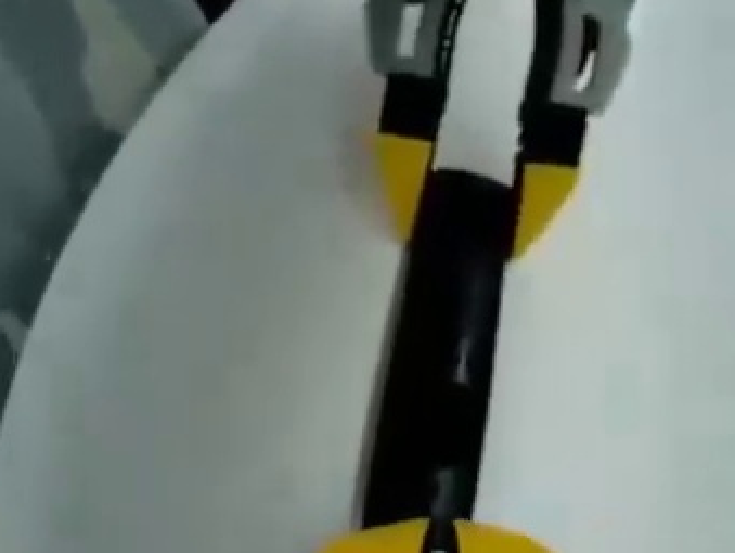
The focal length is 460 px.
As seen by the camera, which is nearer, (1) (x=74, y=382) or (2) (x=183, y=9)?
(1) (x=74, y=382)

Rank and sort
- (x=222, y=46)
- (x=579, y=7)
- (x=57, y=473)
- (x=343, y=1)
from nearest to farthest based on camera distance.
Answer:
1. (x=579, y=7)
2. (x=57, y=473)
3. (x=222, y=46)
4. (x=343, y=1)

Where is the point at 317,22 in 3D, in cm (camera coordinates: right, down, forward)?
(-3.7, -16.5, 26.7)

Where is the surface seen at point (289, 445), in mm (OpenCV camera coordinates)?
(-30, 62, 162)

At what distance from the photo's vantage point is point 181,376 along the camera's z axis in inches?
6.81

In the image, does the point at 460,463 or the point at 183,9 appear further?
the point at 183,9

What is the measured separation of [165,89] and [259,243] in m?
0.132

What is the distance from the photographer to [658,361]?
173 millimetres

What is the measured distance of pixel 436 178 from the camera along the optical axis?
19.0 cm

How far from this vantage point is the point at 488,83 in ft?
0.794

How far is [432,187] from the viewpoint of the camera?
18.8 centimetres

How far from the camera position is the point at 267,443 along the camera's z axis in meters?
0.162

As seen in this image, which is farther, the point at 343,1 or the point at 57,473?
the point at 343,1

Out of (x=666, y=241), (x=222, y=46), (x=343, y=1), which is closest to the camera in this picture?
(x=666, y=241)

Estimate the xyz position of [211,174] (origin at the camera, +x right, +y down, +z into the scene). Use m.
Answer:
(-0.078, -0.050, 0.214)

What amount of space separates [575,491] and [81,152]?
1.048 feet

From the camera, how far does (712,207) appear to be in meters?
0.210

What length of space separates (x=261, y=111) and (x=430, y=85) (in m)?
0.115

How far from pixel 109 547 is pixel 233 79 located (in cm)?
24.5

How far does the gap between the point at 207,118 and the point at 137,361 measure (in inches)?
5.22

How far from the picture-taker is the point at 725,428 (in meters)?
0.158

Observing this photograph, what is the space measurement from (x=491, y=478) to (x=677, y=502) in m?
0.088

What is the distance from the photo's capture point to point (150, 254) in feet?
0.643
